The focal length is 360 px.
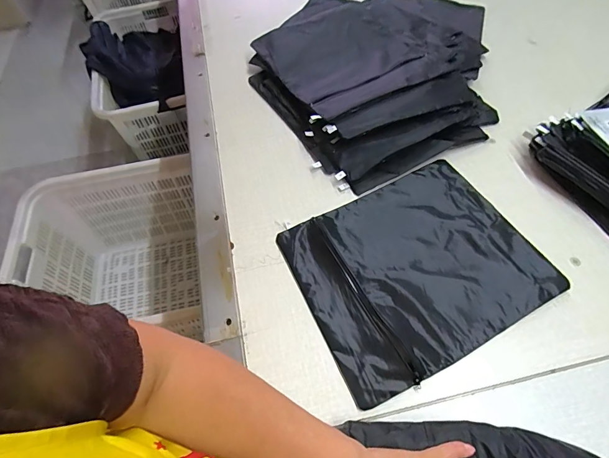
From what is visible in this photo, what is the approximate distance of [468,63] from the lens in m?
0.70

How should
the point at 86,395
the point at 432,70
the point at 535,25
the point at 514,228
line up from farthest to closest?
the point at 535,25, the point at 432,70, the point at 514,228, the point at 86,395

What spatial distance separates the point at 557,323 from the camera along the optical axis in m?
0.46

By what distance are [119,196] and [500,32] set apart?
122.5cm

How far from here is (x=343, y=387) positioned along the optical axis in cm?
43.1

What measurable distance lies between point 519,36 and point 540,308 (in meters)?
0.62

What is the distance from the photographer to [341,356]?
1.478 feet

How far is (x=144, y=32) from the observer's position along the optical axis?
1829mm

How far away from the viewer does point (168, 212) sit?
1383mm

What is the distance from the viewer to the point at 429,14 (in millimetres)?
806

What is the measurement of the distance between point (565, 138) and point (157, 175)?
113.1 cm

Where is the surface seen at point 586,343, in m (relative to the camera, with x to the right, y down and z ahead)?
(0.349, 0.142, 0.447)

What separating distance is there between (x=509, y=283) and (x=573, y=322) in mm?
85

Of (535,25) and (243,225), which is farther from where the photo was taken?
(535,25)

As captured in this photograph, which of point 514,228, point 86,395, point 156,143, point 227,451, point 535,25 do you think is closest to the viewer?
point 86,395

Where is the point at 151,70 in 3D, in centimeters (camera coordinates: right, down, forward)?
(-65.2, -67.6, 154.9)

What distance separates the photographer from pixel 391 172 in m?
0.59

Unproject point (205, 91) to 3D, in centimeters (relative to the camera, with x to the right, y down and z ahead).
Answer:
(-19.9, -27.7, 72.9)

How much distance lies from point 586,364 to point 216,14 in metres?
0.98

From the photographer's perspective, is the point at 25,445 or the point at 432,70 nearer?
the point at 25,445

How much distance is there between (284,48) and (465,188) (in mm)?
475

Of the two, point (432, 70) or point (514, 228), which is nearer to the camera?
point (514, 228)

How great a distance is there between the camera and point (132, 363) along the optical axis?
0.805ft
